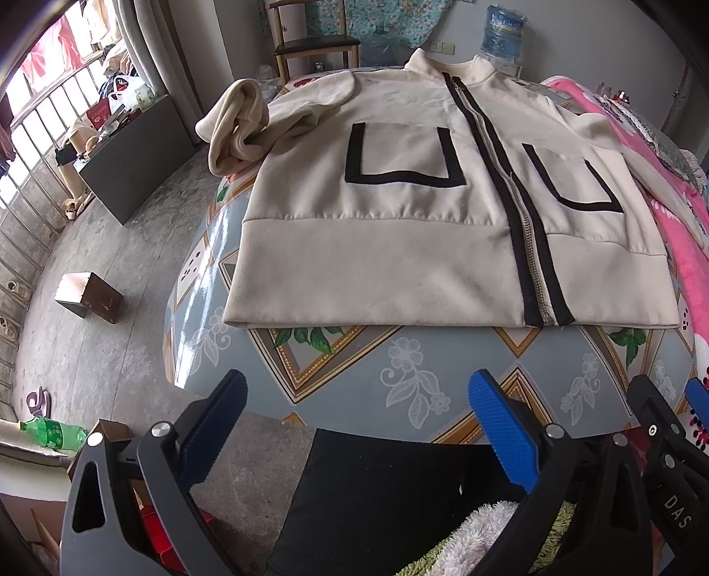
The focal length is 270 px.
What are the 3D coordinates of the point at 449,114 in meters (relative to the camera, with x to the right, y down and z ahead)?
(0.137, -0.264, 0.310)

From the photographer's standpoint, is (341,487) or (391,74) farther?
(391,74)

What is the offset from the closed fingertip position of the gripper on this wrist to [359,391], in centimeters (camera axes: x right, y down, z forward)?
(0.3, 2.4, 3.5)

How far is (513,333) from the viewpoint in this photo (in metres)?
0.173

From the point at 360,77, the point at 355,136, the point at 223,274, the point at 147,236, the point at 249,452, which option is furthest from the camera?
the point at 147,236

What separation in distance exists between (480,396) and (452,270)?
0.374ft

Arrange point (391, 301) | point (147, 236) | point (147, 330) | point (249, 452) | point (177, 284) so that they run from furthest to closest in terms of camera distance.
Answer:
point (147, 236), point (147, 330), point (249, 452), point (177, 284), point (391, 301)

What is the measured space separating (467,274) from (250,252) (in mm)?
166

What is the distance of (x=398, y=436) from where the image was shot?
0.158 metres

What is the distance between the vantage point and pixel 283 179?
241mm

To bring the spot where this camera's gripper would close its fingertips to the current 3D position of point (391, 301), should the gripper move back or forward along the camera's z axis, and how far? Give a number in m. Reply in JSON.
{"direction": "forward", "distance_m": 0.051}

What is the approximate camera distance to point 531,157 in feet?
0.858

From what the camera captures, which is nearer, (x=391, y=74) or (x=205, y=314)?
(x=205, y=314)

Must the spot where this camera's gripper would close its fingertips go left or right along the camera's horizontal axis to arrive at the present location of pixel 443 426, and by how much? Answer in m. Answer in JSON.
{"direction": "right", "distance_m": 0.058}

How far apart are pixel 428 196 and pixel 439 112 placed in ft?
0.705

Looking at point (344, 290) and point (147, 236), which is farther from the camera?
point (147, 236)

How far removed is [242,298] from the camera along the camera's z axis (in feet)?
0.600

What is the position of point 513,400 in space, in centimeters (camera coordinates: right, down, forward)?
(5.6, 3.6, 8.0)

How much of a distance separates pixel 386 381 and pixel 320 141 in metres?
0.267

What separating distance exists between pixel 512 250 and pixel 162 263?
105.6 centimetres

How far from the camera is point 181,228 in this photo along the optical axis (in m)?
0.891

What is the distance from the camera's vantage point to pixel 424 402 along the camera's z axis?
16.1 cm

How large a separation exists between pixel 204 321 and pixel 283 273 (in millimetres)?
77

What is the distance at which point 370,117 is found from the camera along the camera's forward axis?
11.77 inches

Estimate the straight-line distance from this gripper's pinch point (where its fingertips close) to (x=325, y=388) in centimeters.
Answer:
4.7

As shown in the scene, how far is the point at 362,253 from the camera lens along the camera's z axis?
19.8 cm

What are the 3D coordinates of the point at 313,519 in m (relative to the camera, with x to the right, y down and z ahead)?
(-0.036, 0.193, 0.178)
